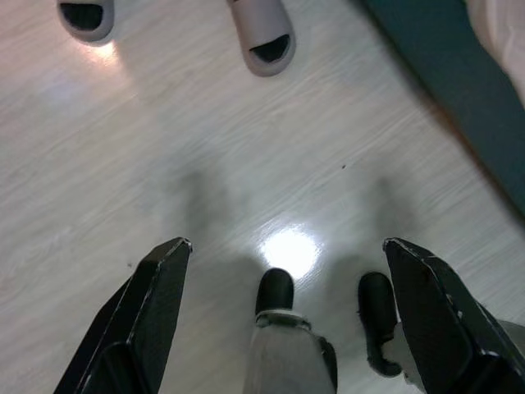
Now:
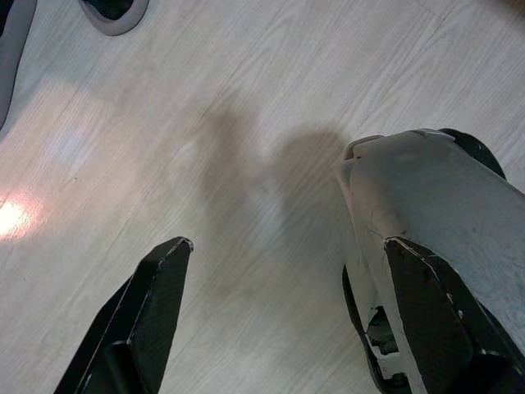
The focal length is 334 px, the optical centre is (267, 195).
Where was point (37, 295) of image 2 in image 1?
[45, 152]
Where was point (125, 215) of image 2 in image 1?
[129, 121]
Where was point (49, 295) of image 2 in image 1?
[53, 155]
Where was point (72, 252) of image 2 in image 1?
[83, 132]
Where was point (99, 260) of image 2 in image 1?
[99, 143]
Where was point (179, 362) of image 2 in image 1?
[122, 227]
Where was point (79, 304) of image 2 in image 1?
[71, 167]
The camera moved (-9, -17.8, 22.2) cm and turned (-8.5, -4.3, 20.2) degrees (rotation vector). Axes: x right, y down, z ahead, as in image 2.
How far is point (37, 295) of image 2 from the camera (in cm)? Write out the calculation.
Match in image 1: (45, 152)
Lens distortion: small
Without the rotation = (45, 152) rotated by (8.5, 4.3, -20.2) degrees = (67, 178)
Parallax in y = 178 - 295 = -117 px
Pixels from centre = 178 - 195 = -17 px
Depth = (focal length * move down - pixels from centre * move ahead) / parallax = (334 * (-17.8) - (-17) * 22.2) / (-117) = (-5945.2 - (-377.4)) / (-117) = -5567.8 / (-117) = 47.6 cm
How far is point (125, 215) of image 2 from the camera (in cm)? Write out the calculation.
Match in image 1: (129, 121)
Lens distortion: small
Without the rotation = (129, 121) rotated by (8.5, 4.3, -20.2) degrees = (128, 120)
Parallax in y = 120 - 215 = -95 px
Pixels from centre = 120 - 195 = -75 px
Depth = (focal length * move down - pixels from centre * move ahead) / parallax = (334 * (-17.8) - (-75) * 22.2) / (-95) = (-5945.2 - (-1665)) / (-95) = -4280.2 / (-95) = 45.1 cm
